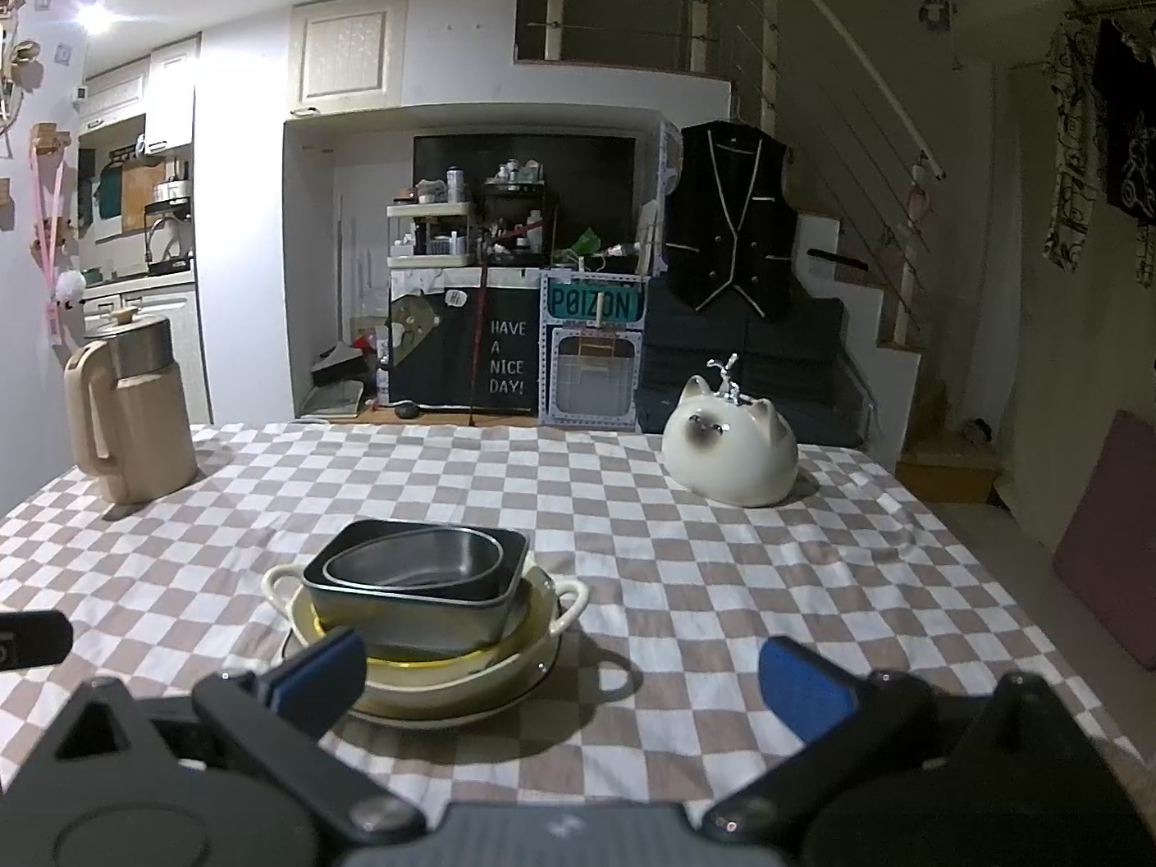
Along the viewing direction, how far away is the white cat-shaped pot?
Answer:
66.0 centimetres
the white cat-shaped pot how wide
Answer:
16.7 centimetres
